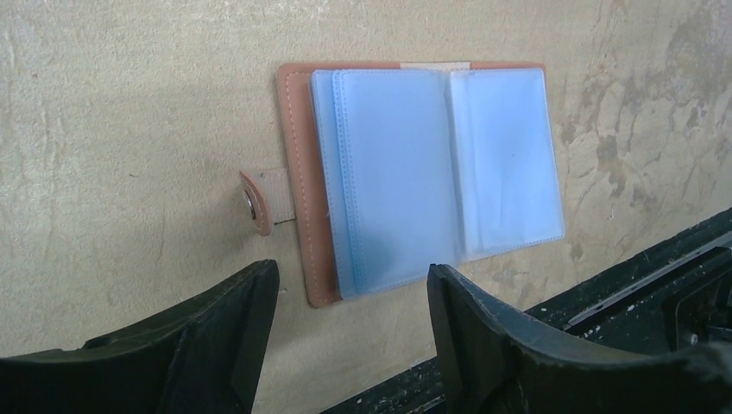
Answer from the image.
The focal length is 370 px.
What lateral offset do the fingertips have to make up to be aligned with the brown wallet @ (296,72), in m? 0.024 m left.
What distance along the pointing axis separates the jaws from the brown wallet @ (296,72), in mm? 66 mm.
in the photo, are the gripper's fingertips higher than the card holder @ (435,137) No.
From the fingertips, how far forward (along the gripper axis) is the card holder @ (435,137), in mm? 64 mm.
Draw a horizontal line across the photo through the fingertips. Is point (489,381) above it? No.
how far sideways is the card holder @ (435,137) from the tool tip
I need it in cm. 3.8 cm right.
